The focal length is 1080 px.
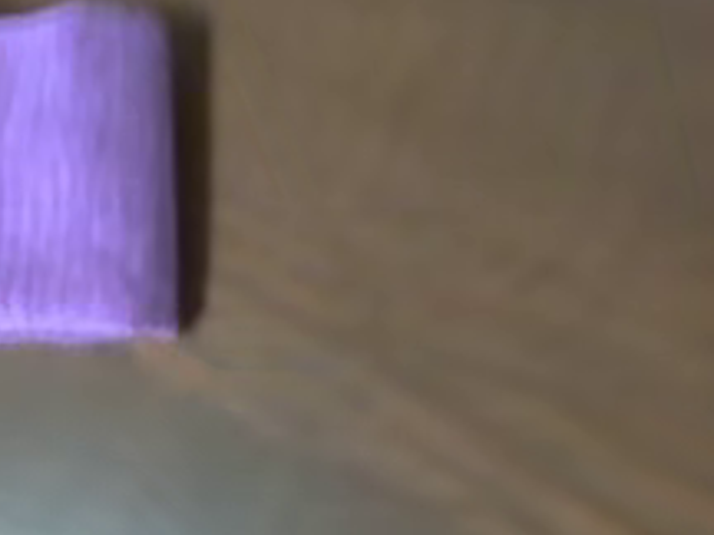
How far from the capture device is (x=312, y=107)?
1.402 ft

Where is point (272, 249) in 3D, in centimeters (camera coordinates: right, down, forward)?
(-3.3, -0.7, 41.3)

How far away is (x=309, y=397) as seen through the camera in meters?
0.397

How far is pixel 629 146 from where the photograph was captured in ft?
1.350

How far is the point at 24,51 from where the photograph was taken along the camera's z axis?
40.0 cm

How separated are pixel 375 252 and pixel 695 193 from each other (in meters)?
0.115

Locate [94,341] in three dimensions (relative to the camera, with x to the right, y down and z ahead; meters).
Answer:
(-0.103, 0.029, 0.410)

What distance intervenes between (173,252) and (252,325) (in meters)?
0.041

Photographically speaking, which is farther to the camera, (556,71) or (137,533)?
(556,71)

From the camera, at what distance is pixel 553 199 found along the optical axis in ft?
1.341

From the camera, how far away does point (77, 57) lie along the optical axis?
395 mm

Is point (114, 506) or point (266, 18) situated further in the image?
point (266, 18)

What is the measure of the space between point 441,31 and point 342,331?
0.124m

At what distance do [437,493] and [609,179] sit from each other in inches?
5.13

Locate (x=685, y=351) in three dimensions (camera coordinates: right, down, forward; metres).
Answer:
(0.113, 0.030, 0.390)

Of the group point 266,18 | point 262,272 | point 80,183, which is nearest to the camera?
point 80,183

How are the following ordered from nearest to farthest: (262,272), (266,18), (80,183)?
(80,183), (262,272), (266,18)

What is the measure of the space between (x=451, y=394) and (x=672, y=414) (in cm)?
7.6

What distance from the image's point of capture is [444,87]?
42.4cm

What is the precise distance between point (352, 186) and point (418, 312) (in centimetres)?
5.5

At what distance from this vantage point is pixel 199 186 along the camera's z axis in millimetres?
423

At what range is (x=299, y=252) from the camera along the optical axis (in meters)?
0.412

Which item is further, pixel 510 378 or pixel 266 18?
pixel 266 18
